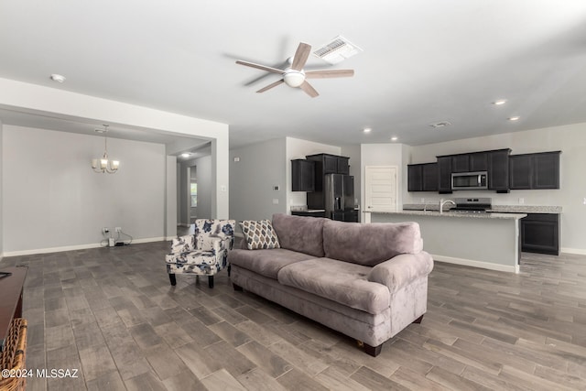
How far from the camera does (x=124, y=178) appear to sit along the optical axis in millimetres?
6734

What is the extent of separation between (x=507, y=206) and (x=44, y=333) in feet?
26.8

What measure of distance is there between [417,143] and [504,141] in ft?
6.07

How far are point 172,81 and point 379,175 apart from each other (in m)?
5.67

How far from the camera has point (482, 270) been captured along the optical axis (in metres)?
4.35

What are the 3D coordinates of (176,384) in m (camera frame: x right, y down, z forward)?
(-0.76, 1.22, 1.80)

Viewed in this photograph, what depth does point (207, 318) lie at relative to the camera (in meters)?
2.75

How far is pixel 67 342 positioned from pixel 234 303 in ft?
4.82

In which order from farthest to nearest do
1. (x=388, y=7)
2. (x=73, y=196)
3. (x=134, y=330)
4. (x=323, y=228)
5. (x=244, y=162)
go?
(x=244, y=162)
(x=73, y=196)
(x=323, y=228)
(x=134, y=330)
(x=388, y=7)

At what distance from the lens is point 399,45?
2621 mm

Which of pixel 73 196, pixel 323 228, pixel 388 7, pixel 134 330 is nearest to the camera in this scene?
pixel 388 7

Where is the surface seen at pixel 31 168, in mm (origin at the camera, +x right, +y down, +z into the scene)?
(-5307, -558, 5629)

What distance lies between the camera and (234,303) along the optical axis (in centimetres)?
312

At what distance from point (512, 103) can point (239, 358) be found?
506cm

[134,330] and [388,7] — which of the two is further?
[134,330]

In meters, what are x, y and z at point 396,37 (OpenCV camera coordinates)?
(0.93, -1.42, 2.48)

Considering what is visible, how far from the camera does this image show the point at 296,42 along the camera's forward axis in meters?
2.56

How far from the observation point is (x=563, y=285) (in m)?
3.65

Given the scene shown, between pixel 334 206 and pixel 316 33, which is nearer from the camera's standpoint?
pixel 316 33

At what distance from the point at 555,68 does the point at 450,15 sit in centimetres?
189

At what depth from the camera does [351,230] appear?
3.06 meters

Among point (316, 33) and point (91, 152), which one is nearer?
point (316, 33)

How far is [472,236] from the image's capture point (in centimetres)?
458
